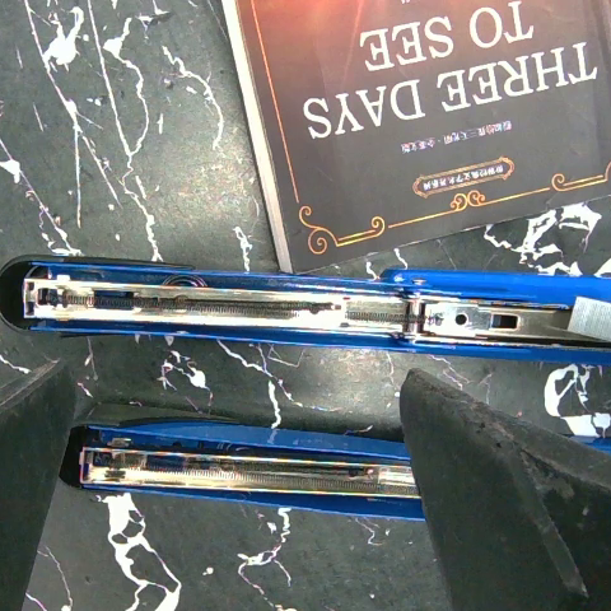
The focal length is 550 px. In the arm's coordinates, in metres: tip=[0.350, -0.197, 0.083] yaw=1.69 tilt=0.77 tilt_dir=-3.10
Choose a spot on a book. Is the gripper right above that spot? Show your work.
Book: pixel (444, 117)
Spot straight below the gripper: (225, 344)
Gap right in the picture: about 0.078 m
Gap up in the picture: about 0.082 m
Picture right, in the arm's axes = (cos(yaw), sin(yaw)) = (cos(1.69), sin(1.69)) = (-0.119, 0.993)
Picture up, in the arm's axes = (-sin(yaw), cos(yaw)) = (-0.993, -0.119)
Move = gap right * picture right + gap up * picture up = 0.078 * (-0.119, 0.993) + 0.082 * (-0.993, -0.119) = (-0.091, 0.068) m
Target = tip + move = (0.350, -0.197) + (-0.091, 0.068) = (0.259, -0.129) m
Distance to move = sqrt((-0.091)^2 + 0.068^2) = 0.114 m
Lined up (within 0.02 m)? 0.114 >= 0.02, so no
